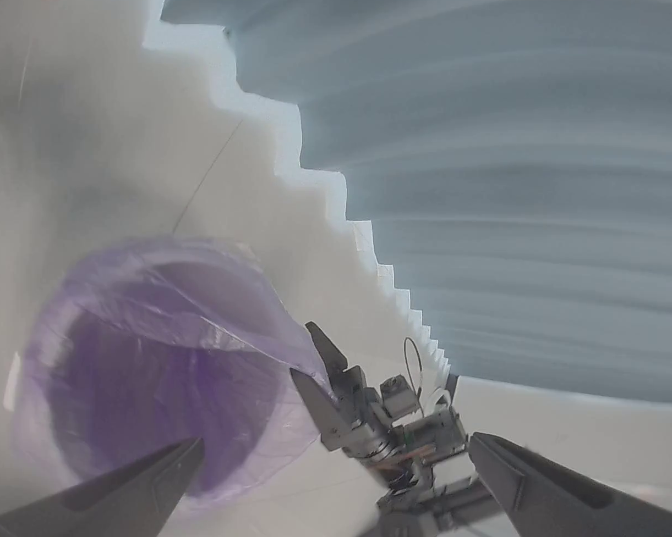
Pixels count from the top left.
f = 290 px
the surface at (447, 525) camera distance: 20.8 centimeters
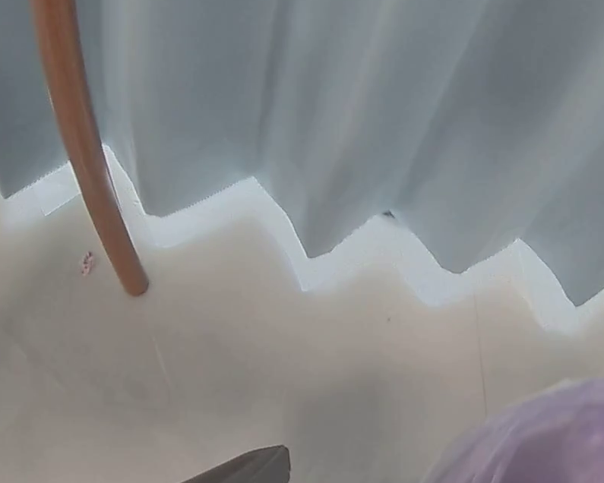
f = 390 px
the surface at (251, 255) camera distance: 49.4 centimeters
